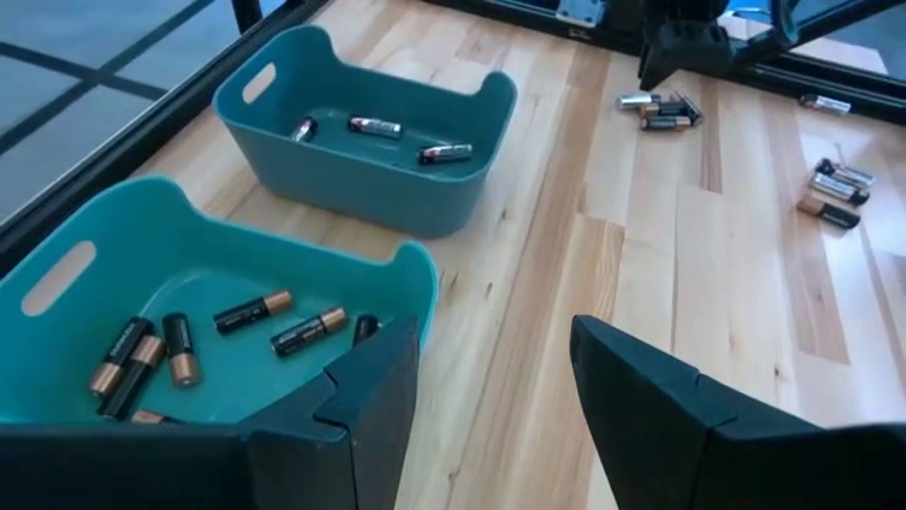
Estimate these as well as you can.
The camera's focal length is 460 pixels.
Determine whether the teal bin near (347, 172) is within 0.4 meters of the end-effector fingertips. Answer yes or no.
yes
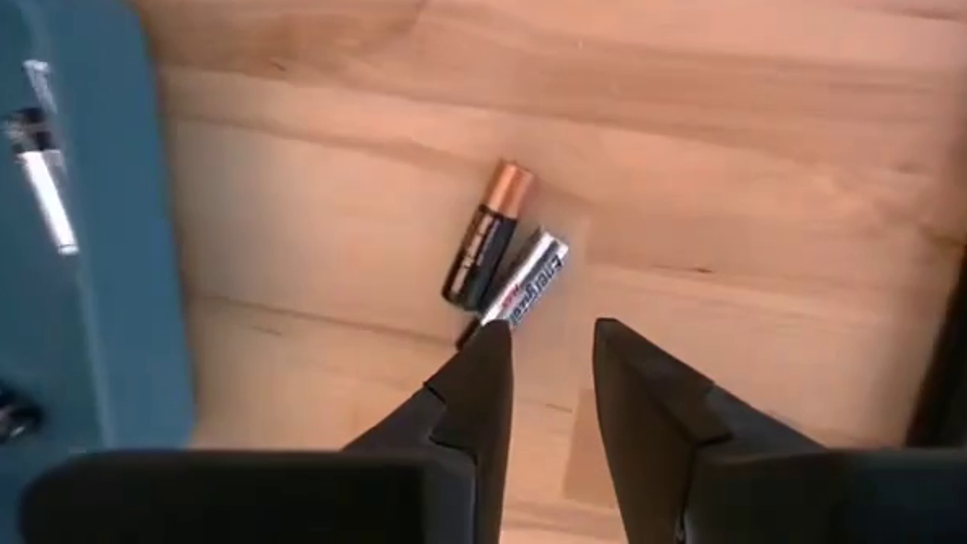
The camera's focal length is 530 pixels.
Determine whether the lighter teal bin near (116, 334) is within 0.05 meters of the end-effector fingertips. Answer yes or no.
no
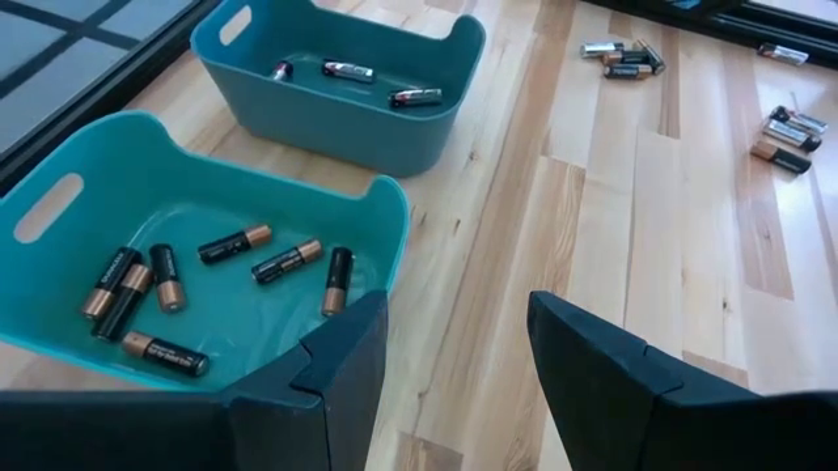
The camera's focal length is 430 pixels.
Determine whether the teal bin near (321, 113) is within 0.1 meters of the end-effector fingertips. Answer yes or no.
no
